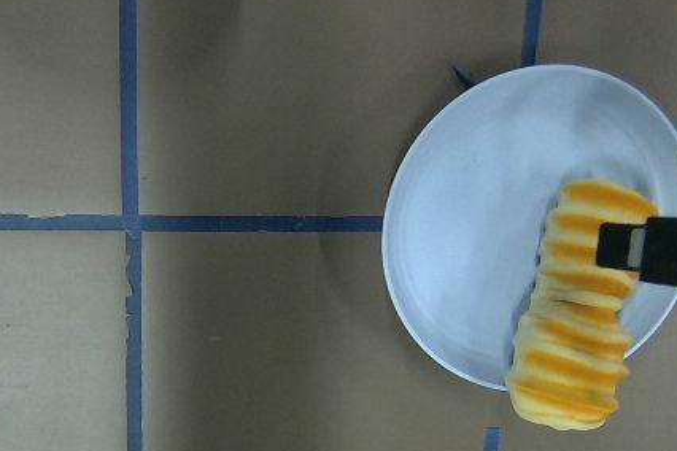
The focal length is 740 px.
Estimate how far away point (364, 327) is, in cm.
48.1
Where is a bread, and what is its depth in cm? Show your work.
Position in the image: (571, 343)
Endpoints: (556, 428), (607, 181)
Size in pixels = sqrt((607 - 556)**2 + (428 - 181)**2) = 252 px
Real size ~ 15.1 cm
Distance = focal length * real size / size in pixels = 740 * 15.1 / 252 = 44.3 cm
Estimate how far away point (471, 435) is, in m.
0.504
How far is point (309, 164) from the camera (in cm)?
45.4
